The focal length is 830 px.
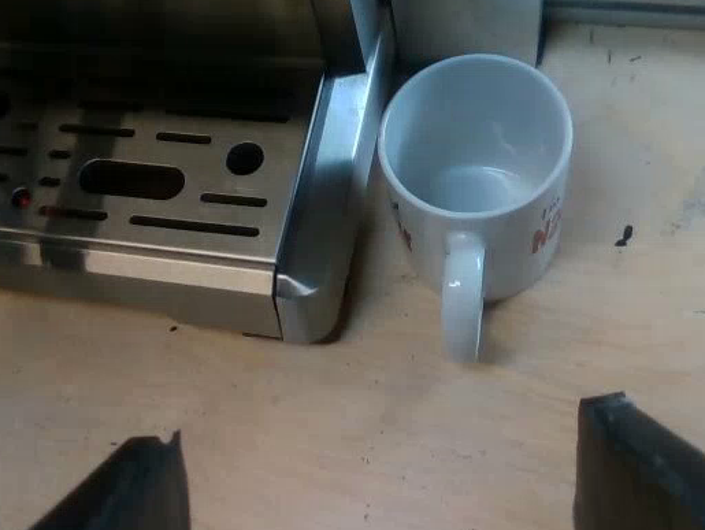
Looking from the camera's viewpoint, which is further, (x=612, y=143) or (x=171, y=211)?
(x=612, y=143)

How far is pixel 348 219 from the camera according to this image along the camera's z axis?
40.9 cm

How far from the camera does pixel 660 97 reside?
0.459 meters

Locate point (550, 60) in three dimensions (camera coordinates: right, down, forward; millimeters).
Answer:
(113, -116, 481)

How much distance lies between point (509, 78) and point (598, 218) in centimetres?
10.2

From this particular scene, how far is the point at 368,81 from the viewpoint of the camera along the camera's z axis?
430 millimetres

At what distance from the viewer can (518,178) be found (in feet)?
1.402

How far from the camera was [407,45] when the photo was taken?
47.3cm

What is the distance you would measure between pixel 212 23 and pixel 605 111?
8.43 inches

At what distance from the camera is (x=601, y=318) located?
412 mm

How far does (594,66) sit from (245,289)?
239mm

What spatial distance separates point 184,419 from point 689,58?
335mm

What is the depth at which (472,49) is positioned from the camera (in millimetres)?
469

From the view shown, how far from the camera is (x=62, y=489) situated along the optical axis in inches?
16.40

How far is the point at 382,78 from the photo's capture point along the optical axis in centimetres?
45.2

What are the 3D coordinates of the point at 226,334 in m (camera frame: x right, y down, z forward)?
(-0.066, 0.037, 0.439)

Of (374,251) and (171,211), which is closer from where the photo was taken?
(171,211)

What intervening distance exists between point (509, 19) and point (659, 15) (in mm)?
93

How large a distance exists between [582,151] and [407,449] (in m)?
0.187

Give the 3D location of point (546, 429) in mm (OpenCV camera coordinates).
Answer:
(92, 77, 393)
